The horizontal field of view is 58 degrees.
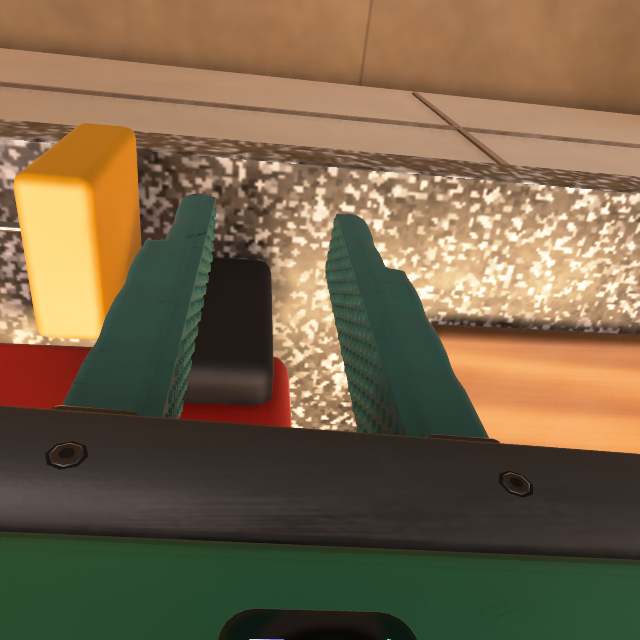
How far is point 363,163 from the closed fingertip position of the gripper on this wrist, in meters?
0.155

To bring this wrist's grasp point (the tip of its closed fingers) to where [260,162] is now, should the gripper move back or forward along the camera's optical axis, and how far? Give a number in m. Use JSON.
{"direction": "forward", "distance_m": 0.120}

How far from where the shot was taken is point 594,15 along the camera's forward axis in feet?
3.701

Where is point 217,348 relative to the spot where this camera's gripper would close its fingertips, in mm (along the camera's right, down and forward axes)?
(-30, 43, 58)

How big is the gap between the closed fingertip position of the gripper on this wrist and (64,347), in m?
0.144

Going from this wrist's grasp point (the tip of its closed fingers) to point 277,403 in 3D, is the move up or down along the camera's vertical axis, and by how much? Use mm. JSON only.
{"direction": "down", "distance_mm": 69}

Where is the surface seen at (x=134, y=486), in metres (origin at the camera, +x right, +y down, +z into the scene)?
(-0.022, 0.020, 0.067)

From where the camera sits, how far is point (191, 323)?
0.132 m

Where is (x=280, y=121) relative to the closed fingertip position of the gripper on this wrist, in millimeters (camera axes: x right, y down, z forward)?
(-37, -241, 576)

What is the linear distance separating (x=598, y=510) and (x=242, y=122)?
745 millimetres

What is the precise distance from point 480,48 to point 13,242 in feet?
3.511

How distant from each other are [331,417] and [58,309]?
0.792 ft

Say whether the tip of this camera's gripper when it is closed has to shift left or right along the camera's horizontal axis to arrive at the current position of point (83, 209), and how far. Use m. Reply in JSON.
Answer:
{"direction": "left", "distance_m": 0.070}

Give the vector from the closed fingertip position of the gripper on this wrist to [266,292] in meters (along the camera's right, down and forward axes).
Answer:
(-0.013, 0.015, 0.113)

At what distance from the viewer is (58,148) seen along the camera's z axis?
0.234 m

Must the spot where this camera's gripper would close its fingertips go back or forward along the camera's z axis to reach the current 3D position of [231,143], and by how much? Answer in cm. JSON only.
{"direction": "forward", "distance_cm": 14.1}

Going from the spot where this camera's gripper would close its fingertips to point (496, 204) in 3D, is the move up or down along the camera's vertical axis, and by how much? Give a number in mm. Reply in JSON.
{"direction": "up", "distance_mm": 41}

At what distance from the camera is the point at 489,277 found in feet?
1.237

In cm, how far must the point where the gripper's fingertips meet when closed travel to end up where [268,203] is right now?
13.9

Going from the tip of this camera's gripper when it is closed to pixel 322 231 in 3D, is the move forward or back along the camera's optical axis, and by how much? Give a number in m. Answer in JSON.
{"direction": "forward", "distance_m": 0.145}
